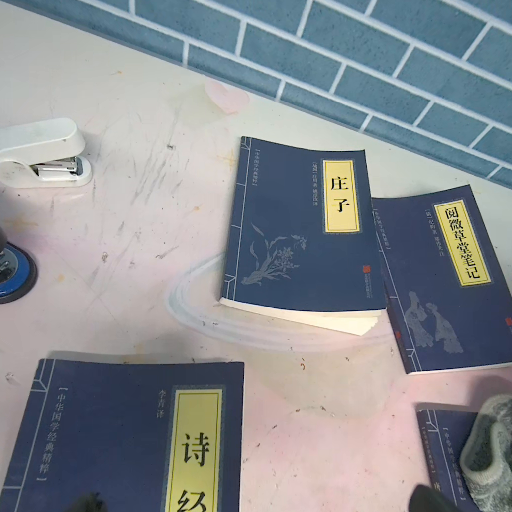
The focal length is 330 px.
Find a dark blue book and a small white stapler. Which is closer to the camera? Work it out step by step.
Dark blue book: pixel (127, 432), depth ≈ 19.7 cm
Small white stapler: pixel (37, 158), depth ≈ 24.6 cm
Compare the depths: 19.7 < 24.6
Answer: dark blue book
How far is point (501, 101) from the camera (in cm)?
40.9
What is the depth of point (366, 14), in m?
0.353
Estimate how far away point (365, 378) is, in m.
0.276
